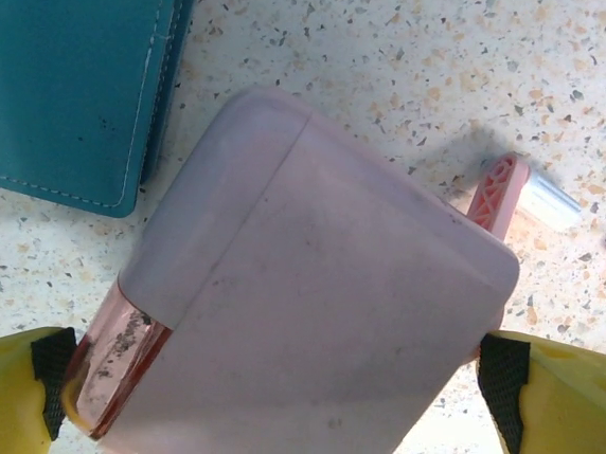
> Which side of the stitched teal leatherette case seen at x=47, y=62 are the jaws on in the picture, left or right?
Right.
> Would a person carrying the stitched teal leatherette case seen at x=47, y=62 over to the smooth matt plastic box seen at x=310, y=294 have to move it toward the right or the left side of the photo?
Right.
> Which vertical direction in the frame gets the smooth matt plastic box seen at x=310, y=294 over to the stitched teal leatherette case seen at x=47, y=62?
Up.
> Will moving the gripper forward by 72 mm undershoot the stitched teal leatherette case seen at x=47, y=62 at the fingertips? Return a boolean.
False
